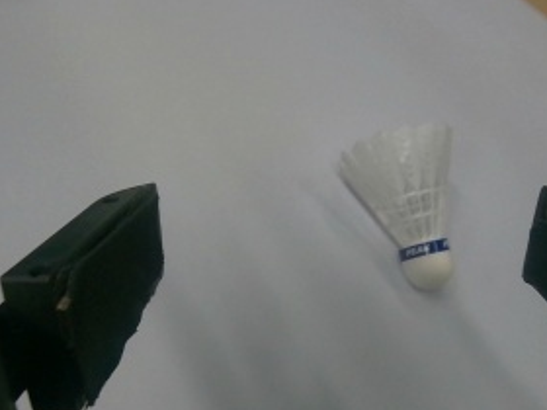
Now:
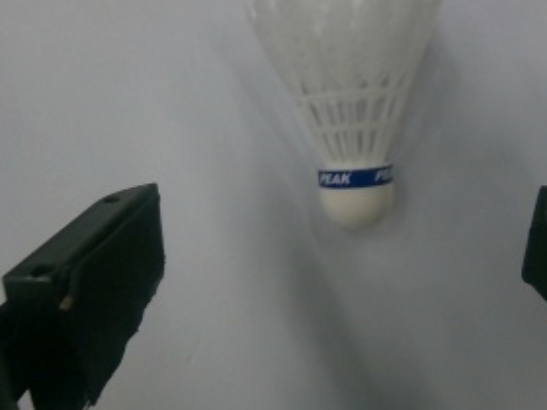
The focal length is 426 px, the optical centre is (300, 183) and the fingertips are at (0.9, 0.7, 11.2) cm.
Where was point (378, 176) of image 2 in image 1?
[442, 244]
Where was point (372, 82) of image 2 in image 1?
[431, 185]
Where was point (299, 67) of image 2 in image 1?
[388, 180]
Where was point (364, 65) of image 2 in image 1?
[426, 175]
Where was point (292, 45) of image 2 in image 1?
[383, 168]
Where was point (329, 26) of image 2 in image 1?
[409, 154]
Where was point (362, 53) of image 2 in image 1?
[425, 168]
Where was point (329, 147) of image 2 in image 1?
[408, 231]
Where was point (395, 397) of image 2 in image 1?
out of view
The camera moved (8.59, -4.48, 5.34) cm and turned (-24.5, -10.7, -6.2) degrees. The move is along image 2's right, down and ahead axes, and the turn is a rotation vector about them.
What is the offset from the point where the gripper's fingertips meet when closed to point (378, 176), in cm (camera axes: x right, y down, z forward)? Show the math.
In image 1: (442, 244)
Lens distortion: small
Without the rotation = (442, 244) rotated by (24.5, 10.7, 6.2) degrees = (545, 77)
Shift in x = 545 - 378 = 167 px
Pixels from centre = 545 - 300 = 245 px
Depth = (focal length × move right - pixels from centre × move ahead) / shift = (426 × 8.59 - 245 × 5.34) / 167 = (3659.34 - 1308.3) / 167 = 2351.04 / 167 = 14.1 cm
Right of the camera = (x - centre x) × depth / focal length = (378 - 300) × 14.1 / 426 = 2.6 cm
Down from the camera = (y - centre y) × depth / focal length = (176 - 183) × 14.1 / 426 = -0.2 cm
Offset = (right, down, depth) - fingertips = (2.6, -0.2, 14.1) - (0.9, 0.7, 11.2) = (1.7, -0.9, 2.9) cm
If I closed now, would that point be between the fingertips? no
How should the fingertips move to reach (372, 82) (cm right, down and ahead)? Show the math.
In image 1: (431, 185)
Lens distortion: small
Without the rotation = (431, 185) rotated by (24.5, 10.7, 6.2) degrees = (553, 5)
Shift in x = 553 - 372 = 181 px
Pixels from centre = 553 - 300 = 253 px
Depth = (focal length × move right - pixels from centre × move ahead) / shift = (426 × 8.59 - 253 × 5.34) / 181 = (3659.34 - 1351.02) / 181 = 2308.32 / 181 = 12.8 cm
Right of the camera = (x - centre x) × depth / focal length = (372 - 300) × 12.8 / 426 = 2.2 cm
Down from the camera = (y - centre y) × depth / focal length = (82 - 183) × 12.8 / 426 = -3.0 cm
Offset = (right, down, depth) - fingertips = (2.2, -3.0, 12.8) - (0.9, 0.7, 11.2) = (1.3, -3.7, 1.6) cm
If I closed now, would that point be between the fingertips? no
